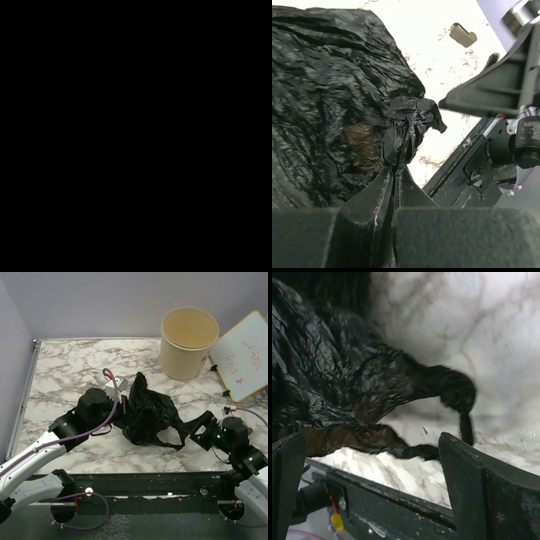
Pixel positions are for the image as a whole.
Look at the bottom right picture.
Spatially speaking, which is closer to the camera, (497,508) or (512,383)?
(497,508)

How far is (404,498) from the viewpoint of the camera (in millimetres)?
354

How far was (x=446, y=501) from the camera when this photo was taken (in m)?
0.29

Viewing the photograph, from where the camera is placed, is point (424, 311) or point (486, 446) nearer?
point (486, 446)

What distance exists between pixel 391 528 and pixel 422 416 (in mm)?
214

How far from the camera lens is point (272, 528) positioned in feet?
0.32

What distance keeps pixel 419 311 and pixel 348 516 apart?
43.7cm

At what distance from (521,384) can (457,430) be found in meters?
0.08

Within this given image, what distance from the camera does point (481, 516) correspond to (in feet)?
0.30

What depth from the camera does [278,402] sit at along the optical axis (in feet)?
0.81

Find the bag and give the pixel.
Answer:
(326, 378)

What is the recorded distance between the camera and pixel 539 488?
6.7 centimetres

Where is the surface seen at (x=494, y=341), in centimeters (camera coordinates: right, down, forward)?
(7.4, -5.5, 21.5)

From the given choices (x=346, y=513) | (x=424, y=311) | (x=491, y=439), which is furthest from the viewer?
(x=346, y=513)

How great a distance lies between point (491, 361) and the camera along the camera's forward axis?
22.1 cm

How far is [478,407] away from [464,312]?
0.293 feet

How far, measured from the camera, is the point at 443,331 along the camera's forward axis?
251 mm

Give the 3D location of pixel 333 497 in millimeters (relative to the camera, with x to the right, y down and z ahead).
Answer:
(-171, 215, 549)
